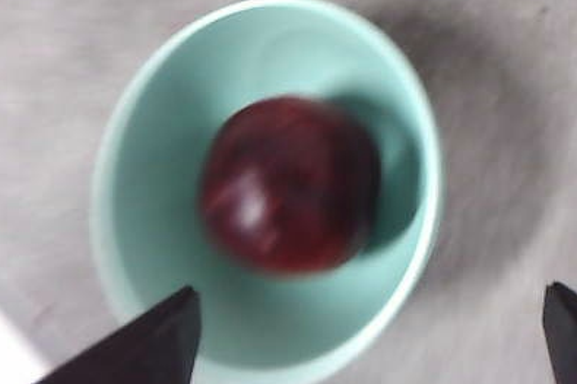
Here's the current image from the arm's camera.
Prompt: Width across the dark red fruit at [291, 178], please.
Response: 2.2 inches

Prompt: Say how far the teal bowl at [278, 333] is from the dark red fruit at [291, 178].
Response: 2.1 inches

